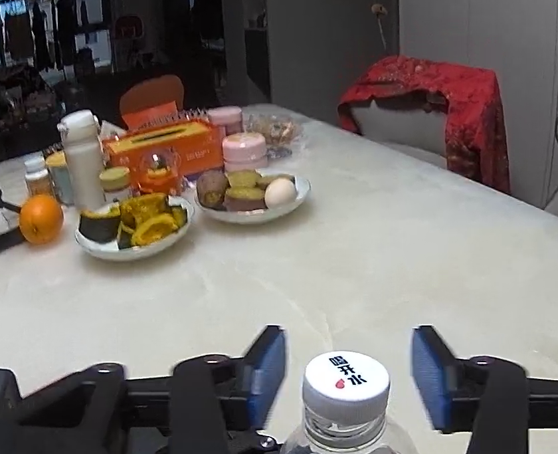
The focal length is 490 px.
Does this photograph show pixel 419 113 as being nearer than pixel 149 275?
No

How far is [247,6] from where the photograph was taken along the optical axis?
3.284 meters

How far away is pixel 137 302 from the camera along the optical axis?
587 millimetres

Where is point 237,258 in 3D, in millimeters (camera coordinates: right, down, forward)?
(-56, 42, 658)

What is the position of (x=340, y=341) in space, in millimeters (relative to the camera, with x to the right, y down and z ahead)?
(60, 115, 485)

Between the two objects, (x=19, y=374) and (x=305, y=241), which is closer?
(x=19, y=374)

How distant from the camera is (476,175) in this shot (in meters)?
1.150

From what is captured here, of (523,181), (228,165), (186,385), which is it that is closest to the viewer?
(186,385)

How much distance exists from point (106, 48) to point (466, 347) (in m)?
5.666

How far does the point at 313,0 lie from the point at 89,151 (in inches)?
106.87

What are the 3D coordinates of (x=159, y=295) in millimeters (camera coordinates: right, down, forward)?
(-148, 83, 596)

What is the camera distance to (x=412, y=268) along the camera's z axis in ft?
1.950

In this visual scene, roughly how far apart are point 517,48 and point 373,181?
0.964 meters

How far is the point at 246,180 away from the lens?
78.9cm

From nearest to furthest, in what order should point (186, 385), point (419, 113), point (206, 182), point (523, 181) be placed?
1. point (186, 385)
2. point (206, 182)
3. point (419, 113)
4. point (523, 181)

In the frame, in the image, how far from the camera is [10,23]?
4726mm

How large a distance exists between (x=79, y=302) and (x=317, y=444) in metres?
0.500

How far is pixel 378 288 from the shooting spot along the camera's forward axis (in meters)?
0.566

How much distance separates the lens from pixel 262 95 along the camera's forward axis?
3423 millimetres

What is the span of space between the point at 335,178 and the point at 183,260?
0.349 meters

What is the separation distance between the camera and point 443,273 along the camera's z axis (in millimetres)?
574

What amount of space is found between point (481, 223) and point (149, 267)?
474mm
